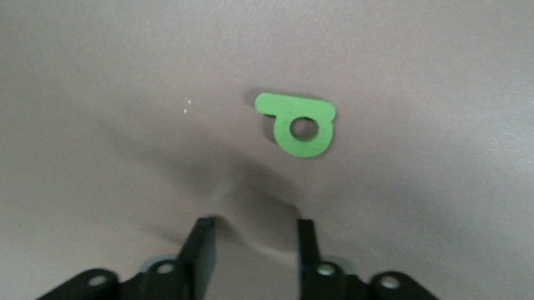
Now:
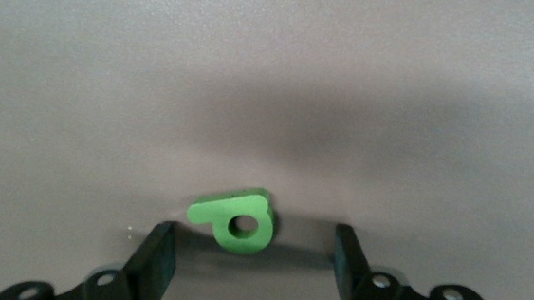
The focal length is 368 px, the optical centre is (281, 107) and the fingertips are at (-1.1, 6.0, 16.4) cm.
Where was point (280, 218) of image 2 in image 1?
[336, 134]
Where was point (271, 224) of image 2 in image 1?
[331, 134]
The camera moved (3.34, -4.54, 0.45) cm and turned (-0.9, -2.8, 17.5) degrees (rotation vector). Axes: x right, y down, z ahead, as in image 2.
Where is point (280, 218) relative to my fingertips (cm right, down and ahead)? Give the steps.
In image 1: (336, 134)
Lens distortion: small
Without the rotation = (336, 134) rotated by (0.9, 2.8, -17.5) degrees = (359, 108)
Parallax in y = 108 - 218 = -110 px
Pixels from centre = 108 - 107 = 1 px
Depth = (focal length · move down - pixels from centre · move ahead) / parallax = (368 · (-4.54) - 1 · 0.45) / (-110) = (-1670.72 - 0.45) / (-110) = -1671.17 / (-110) = 15.2 cm
Right of the camera = (x - centre x) · depth / focal length = (280 - 281) · 15.2 / 368 = 0.0 cm
Down from the camera = (y - centre y) · depth / focal length = (218 - 107) · 15.2 / 368 = 4.6 cm
From the fingertips = (right, down, depth) - fingertips = (0.0, 4.6, 15.2) - (-1.1, 6.0, 16.4) = (1.1, -1.4, -1.2) cm
Between the fingers? maybe
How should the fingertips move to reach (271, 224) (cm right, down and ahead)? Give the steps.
In image 1: (331, 134)
Lens distortion: small
Without the rotation = (331, 134) rotated by (0.9, 2.8, -17.5) degrees = (354, 109)
Parallax in y = 109 - 224 = -115 px
Pixels from centre = 109 - 107 = 2 px
Depth = (focal length · move down - pixels from centre · move ahead) / parallax = (368 · (-4.54) - 2 · 0.45) / (-115) = (-1670.72 - 0.9) / (-115) = -1671.62 / (-115) = 14.5 cm
Right of the camera = (x - centre x) · depth / focal length = (271 - 281) · 14.5 / 368 = -0.4 cm
Down from the camera = (y - centre y) · depth / focal length = (224 - 107) · 14.5 / 368 = 4.6 cm
From the fingertips = (right, down, depth) - fingertips = (-0.4, 4.6, 14.5) - (-1.1, 6.0, 16.4) = (0.7, -1.4, -1.9) cm
Between the fingers? maybe
